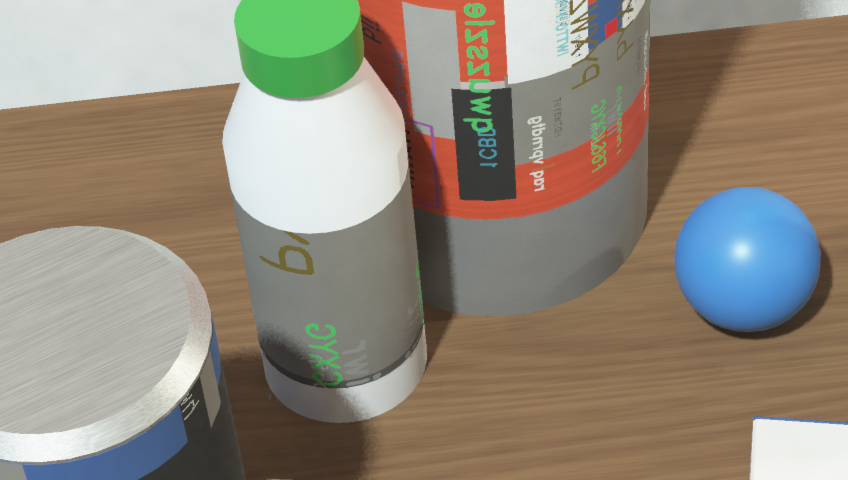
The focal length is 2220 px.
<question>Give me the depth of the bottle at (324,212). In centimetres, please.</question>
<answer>54.4</answer>
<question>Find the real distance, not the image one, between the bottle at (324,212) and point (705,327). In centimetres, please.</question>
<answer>13.1</answer>
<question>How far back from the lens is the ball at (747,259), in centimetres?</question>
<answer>59.0</answer>
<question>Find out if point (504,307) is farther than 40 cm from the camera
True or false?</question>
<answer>true</answer>
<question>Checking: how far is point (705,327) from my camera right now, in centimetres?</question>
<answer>62.0</answer>
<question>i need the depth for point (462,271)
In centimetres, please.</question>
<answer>61.6</answer>
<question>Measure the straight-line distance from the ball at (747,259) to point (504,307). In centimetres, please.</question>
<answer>7.4</answer>
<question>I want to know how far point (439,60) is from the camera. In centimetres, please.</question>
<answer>55.8</answer>
